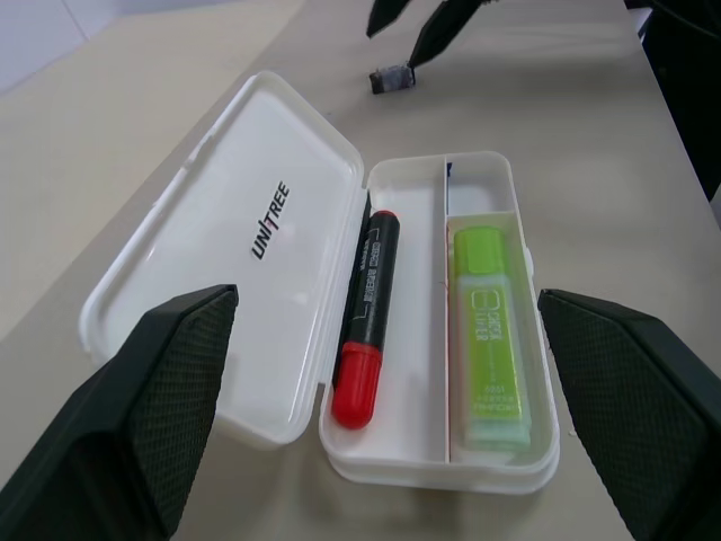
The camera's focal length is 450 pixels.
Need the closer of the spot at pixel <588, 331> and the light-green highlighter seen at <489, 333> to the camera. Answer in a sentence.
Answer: It looks like the spot at pixel <588, 331> is nearer.
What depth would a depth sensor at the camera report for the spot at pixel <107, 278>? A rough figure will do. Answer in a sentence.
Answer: It's 0.13m away.
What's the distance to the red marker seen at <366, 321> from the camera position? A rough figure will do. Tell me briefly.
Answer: Estimated at 0.21m.
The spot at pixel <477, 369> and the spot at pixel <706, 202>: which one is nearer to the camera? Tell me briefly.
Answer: The spot at pixel <477, 369>, by the look of it.
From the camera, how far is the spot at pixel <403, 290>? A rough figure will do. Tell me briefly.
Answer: Roughly 0.23m from the viewpoint.
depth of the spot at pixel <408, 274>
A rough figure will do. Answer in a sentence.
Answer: The spot at pixel <408, 274> sits about 0.24m away.
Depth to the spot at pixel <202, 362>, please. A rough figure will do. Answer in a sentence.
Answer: The spot at pixel <202, 362> sits about 0.08m away.
